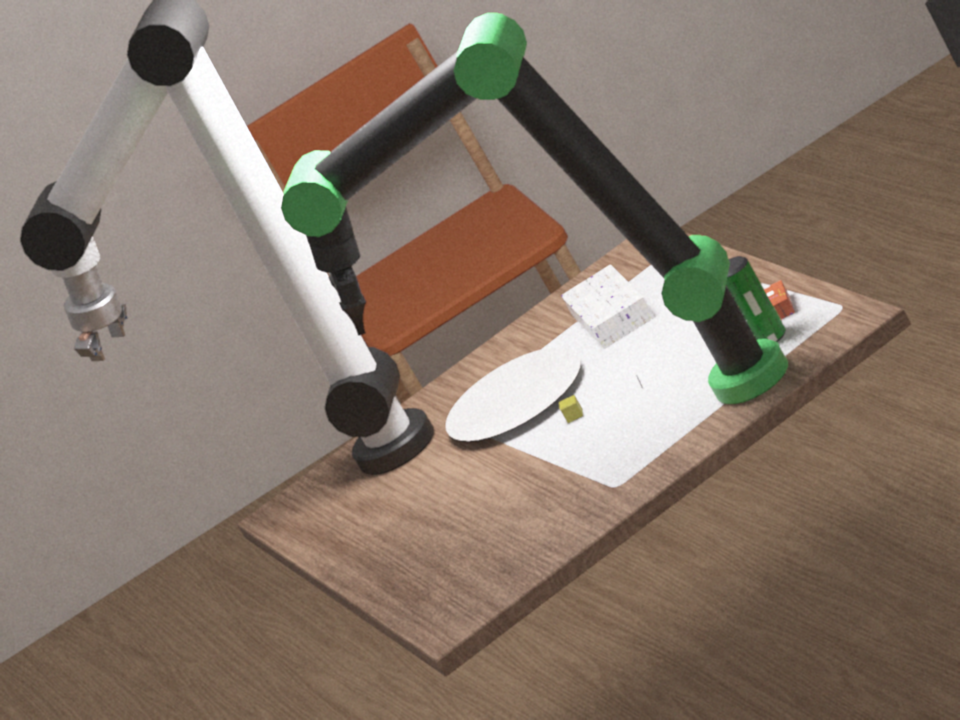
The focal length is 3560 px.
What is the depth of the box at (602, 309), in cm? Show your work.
True size ≈ 9.9 cm
Opposite edges: (581, 323), (635, 289)
Apparent size = √((635 − 581)² + (323 − 289)²) = 64 px
Depth = focal length × true size ÷ apparent size = 3560 × 9.9 ÷ 64 = 550.7 cm
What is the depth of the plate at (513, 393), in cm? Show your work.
True size ≈ 23.2 cm
Opposite edges: (448, 432), (577, 355)
Apparent size = √((577 − 448)² + (432 − 355)²) = 150 px
Depth = focal length × true size ÷ apparent size = 3560 × 23.2 ÷ 150 = 550.6 cm
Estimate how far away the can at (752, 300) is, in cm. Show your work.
True size ≈ 13.6 cm
Opposite edges: (730, 259), (774, 340)
Apparent size = √((774 − 730)² + (340 − 259)²) = 92 px
Depth = focal length × true size ÷ apparent size = 3560 × 13.6 ÷ 92 = 526.3 cm
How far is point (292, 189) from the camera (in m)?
5.027
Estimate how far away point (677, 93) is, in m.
7.708
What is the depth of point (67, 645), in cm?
755.5
